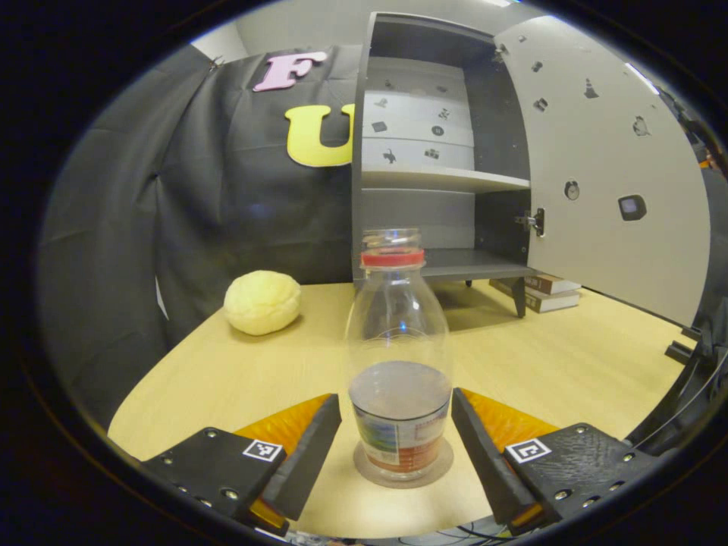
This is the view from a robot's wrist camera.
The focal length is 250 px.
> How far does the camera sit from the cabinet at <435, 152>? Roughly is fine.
62 centimetres
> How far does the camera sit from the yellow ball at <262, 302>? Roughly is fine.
43 centimetres
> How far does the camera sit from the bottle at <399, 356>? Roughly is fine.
11 centimetres
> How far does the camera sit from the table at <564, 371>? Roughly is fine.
27 centimetres
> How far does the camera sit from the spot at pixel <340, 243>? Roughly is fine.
79 centimetres
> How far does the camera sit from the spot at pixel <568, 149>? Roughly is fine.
25 centimetres
